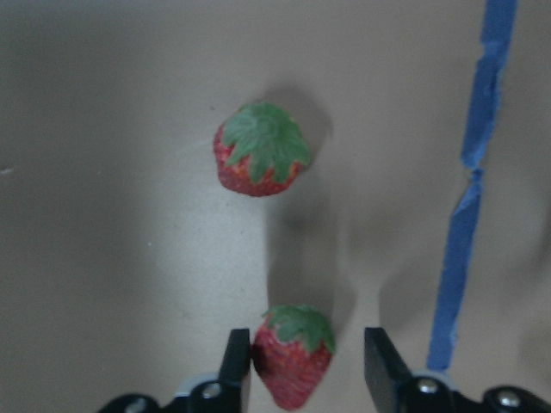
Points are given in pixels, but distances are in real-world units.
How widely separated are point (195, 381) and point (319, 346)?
6.6 centimetres

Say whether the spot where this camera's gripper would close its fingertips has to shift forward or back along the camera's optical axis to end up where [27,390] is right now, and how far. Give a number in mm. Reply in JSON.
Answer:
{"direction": "forward", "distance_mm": 29}

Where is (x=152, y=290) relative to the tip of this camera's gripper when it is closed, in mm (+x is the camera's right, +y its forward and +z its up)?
(-64, 8, 23)

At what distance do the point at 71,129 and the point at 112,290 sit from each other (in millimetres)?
68

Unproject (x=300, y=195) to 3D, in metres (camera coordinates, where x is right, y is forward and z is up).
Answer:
(0.009, 0.151, 0.005)

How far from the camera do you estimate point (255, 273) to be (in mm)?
161

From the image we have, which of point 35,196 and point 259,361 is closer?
point 259,361

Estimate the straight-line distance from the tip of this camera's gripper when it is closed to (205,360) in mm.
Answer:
46

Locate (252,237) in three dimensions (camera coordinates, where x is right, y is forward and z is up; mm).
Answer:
(-9, 157, -12)

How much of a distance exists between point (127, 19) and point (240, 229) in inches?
3.43

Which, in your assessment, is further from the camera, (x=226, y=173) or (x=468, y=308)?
(x=468, y=308)

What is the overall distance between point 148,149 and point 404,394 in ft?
0.397

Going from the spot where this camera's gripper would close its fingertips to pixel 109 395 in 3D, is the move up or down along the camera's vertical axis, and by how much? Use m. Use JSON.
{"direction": "down", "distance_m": 0.029}

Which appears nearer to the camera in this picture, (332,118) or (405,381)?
(405,381)

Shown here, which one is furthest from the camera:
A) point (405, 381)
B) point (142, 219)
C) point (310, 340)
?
point (142, 219)

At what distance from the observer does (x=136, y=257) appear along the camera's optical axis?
166 millimetres

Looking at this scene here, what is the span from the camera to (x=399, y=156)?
0.470ft

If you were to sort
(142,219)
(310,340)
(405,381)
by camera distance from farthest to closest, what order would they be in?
(142,219) > (310,340) > (405,381)

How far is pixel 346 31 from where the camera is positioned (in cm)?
13.6

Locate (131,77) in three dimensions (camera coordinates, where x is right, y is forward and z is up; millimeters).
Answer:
(-54, 149, 49)

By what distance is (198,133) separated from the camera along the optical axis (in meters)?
0.150

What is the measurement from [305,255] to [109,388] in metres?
0.112

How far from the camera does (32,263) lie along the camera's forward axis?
6.80 inches

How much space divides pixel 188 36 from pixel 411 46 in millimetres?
78

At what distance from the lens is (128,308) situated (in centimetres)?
17.2

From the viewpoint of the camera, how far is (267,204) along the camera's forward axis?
153 mm

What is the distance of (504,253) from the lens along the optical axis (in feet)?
0.483
